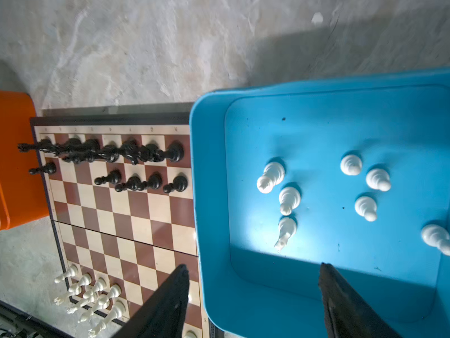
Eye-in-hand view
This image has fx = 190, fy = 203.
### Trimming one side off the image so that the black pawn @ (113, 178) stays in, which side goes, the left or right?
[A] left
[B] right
[B] right

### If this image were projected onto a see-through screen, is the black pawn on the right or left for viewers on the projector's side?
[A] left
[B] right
[A] left

